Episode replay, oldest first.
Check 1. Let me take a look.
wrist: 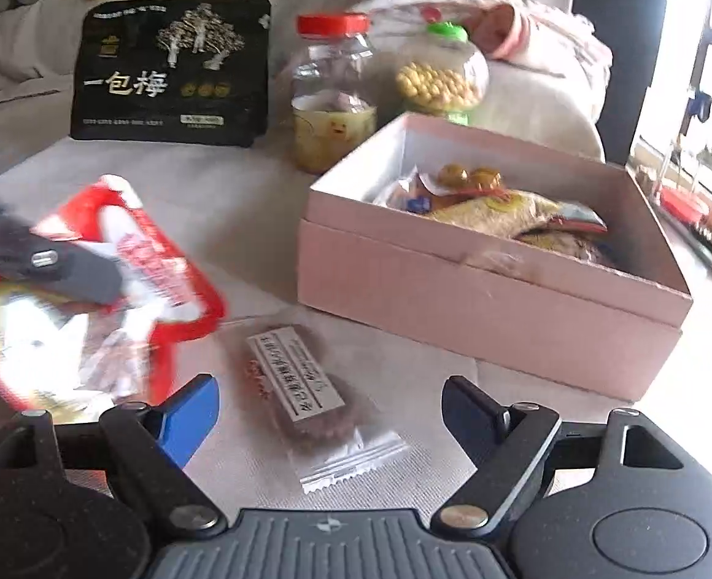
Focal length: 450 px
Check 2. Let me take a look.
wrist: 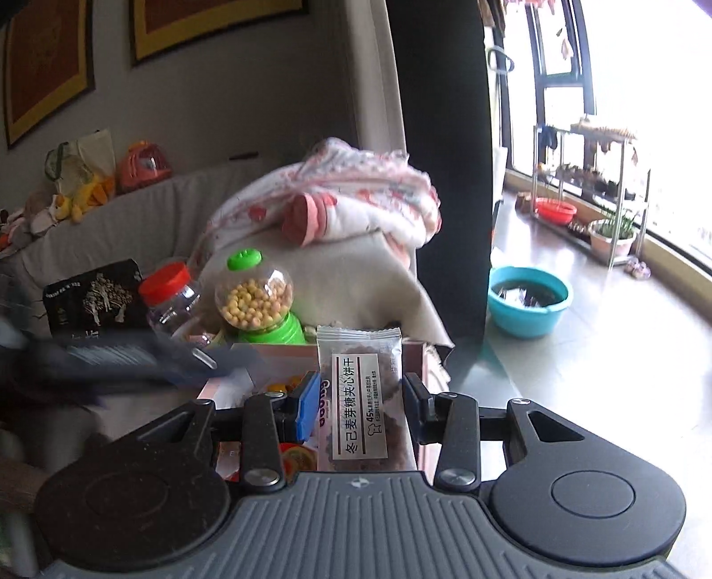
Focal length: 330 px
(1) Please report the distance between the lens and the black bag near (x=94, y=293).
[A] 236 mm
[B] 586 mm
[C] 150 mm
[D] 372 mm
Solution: D
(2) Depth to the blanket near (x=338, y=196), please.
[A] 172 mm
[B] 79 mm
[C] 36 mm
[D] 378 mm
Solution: D
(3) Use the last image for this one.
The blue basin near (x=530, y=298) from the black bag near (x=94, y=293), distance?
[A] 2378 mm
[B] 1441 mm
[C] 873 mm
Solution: B
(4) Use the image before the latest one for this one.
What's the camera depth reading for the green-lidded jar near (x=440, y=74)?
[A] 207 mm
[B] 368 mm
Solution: B
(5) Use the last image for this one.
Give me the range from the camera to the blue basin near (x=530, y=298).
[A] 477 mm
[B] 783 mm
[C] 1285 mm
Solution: C
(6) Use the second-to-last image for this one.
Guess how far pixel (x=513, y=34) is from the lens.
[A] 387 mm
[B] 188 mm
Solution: A
